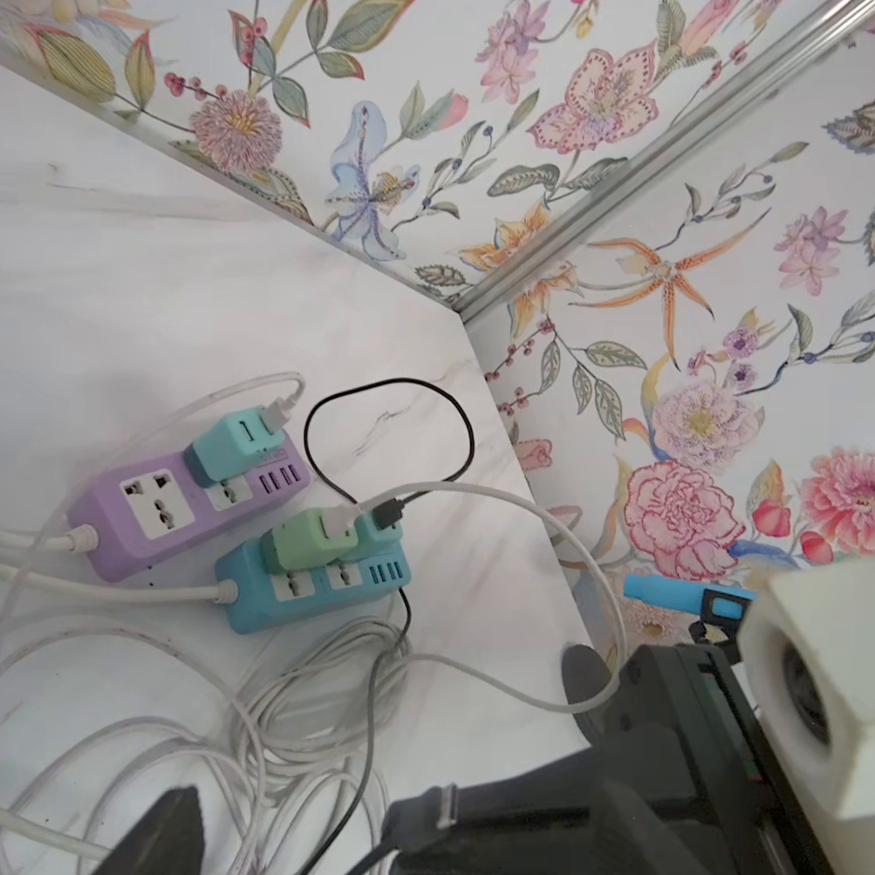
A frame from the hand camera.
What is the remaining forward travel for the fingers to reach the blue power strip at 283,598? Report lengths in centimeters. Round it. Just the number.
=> 23
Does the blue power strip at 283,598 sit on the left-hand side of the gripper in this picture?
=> yes
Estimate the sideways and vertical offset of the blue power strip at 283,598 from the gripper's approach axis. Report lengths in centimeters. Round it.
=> left 7, down 13
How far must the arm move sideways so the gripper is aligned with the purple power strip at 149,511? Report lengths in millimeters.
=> left 136
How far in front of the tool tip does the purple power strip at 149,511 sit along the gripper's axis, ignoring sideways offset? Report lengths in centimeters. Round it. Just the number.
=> 22
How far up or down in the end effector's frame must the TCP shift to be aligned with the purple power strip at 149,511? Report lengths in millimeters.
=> down 65
